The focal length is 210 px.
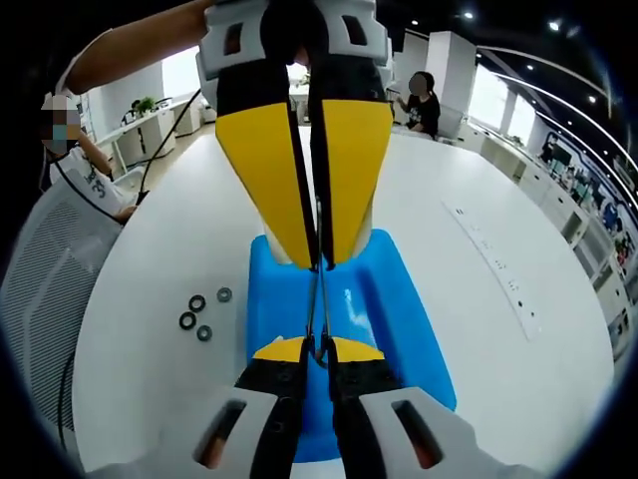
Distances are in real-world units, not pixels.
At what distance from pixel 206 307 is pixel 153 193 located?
0.312m

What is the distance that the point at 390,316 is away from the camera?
165 millimetres

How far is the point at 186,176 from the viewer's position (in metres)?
0.357

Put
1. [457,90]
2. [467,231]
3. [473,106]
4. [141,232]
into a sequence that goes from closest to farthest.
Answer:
[141,232] → [467,231] → [457,90] → [473,106]

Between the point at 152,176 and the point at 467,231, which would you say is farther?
the point at 152,176

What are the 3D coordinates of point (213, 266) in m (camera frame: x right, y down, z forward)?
(-0.118, 0.025, 0.209)

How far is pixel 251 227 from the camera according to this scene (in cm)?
25.8

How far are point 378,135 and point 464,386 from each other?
8.43 inches

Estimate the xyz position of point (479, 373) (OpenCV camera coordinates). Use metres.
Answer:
(0.157, 0.129, 0.134)

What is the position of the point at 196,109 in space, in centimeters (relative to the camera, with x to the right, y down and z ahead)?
(-239.8, -258.7, 291.5)

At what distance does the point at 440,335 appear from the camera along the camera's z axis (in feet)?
0.552

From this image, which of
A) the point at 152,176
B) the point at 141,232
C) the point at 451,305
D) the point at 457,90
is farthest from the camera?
the point at 457,90

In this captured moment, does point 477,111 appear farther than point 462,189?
Yes

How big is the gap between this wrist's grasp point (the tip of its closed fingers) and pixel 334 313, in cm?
5.6

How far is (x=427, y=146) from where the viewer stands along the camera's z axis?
61.7 centimetres

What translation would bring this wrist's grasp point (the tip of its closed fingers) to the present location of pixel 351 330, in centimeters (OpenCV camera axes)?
(2.2, 1.3, 4.4)

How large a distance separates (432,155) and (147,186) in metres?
2.669

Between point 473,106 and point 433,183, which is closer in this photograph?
point 433,183

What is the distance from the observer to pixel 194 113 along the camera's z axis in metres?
2.892

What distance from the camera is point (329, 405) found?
12.2 centimetres

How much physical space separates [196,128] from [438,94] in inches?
180.58

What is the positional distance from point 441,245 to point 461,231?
71 mm

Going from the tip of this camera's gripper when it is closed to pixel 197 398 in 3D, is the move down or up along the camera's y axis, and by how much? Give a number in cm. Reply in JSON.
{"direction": "down", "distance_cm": 6.2}

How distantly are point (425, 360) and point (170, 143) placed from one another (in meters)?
3.809

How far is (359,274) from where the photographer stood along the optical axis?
21.0 cm

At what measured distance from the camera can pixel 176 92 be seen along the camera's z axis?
2712 millimetres

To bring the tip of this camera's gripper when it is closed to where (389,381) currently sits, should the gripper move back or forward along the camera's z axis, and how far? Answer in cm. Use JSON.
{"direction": "back", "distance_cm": 6.4}
